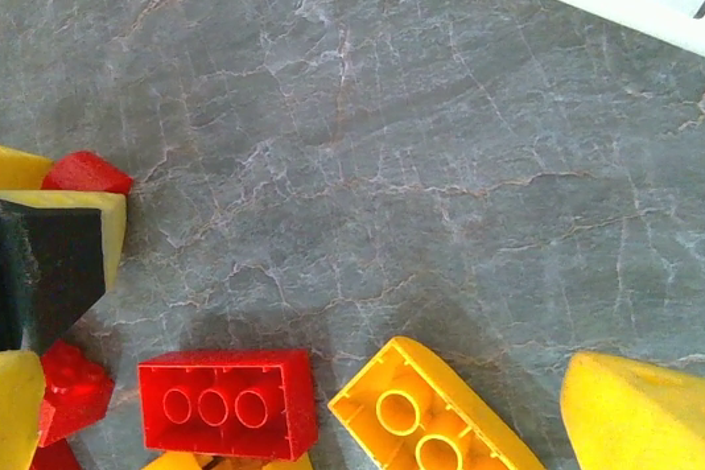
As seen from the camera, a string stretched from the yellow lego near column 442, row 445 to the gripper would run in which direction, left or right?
left

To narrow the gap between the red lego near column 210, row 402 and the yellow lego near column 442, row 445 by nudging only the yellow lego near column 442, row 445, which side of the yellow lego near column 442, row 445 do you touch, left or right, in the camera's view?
right

